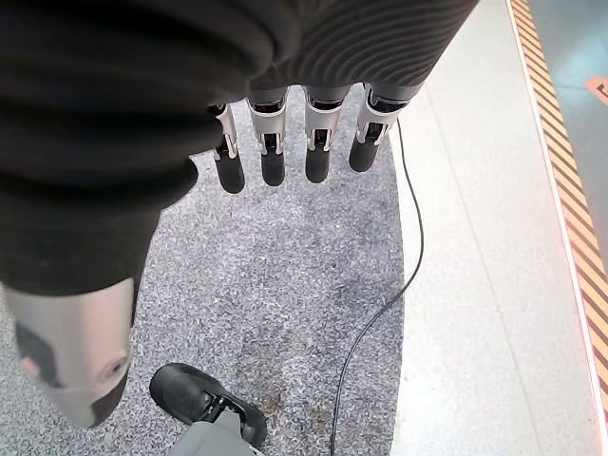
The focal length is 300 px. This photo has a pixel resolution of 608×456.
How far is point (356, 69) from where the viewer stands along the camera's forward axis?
8.7 cm

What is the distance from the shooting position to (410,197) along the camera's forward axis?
2.398 feet

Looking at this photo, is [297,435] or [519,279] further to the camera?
[519,279]

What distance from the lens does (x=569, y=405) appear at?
0.564 m

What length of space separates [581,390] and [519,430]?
174 millimetres

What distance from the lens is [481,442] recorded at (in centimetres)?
51.9

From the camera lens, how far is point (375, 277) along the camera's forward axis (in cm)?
61.9

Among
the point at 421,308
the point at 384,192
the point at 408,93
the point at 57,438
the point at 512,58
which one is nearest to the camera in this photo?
the point at 408,93

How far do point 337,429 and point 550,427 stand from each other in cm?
40.0

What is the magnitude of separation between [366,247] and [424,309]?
0.557 feet

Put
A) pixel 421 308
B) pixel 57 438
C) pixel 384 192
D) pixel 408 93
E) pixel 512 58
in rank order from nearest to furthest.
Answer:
pixel 408 93, pixel 57 438, pixel 421 308, pixel 384 192, pixel 512 58

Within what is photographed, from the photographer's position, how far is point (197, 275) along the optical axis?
571 millimetres

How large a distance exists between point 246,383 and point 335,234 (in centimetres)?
34.2

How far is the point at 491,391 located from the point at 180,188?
697 mm

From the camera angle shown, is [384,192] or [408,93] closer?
[408,93]

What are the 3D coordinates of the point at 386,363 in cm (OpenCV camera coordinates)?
(17.2, 21.8, 55.1)

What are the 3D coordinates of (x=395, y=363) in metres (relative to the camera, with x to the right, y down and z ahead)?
(0.190, 0.219, 0.554)

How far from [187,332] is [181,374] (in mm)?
73

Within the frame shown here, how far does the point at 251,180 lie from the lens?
26.79 inches

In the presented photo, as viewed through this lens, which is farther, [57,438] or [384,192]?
[384,192]

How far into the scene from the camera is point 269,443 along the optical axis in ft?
1.549

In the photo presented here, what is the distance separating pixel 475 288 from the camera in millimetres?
650

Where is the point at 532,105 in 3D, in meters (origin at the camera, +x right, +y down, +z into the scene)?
(0.758, -0.440, 0.943)
